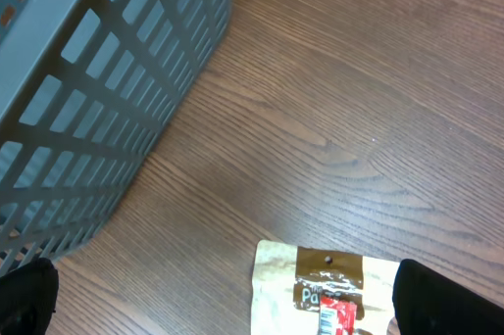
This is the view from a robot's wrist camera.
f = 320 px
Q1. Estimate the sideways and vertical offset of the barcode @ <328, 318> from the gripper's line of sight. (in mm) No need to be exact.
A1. 106 millimetres to the right, then 201 millimetres down

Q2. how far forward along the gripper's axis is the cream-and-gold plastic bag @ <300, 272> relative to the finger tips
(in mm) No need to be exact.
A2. 182 millimetres

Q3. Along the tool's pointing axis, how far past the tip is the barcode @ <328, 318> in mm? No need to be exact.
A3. 143 millimetres

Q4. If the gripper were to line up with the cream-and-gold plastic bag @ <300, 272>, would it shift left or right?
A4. right

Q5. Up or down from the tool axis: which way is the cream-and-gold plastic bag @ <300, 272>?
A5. down

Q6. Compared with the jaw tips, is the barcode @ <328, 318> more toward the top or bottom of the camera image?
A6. bottom

